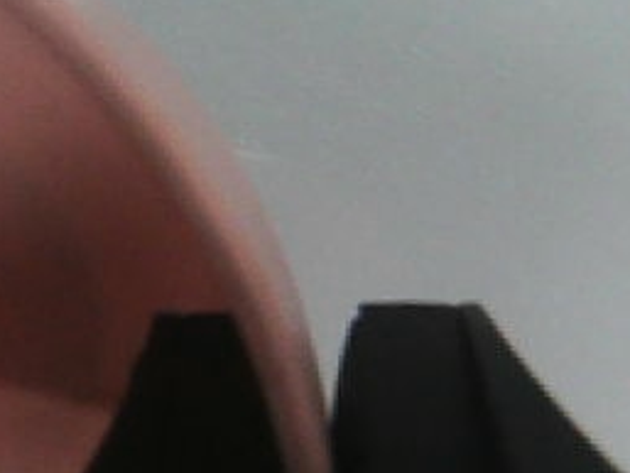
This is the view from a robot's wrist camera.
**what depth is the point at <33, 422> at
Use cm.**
about 15.8 cm

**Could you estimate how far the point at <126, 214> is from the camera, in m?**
about 0.140 m

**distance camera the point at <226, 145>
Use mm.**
about 262 mm

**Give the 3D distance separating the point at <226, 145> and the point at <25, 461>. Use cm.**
about 11.4 cm

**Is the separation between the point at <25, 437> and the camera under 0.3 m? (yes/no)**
yes

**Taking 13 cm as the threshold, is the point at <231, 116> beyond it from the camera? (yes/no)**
yes

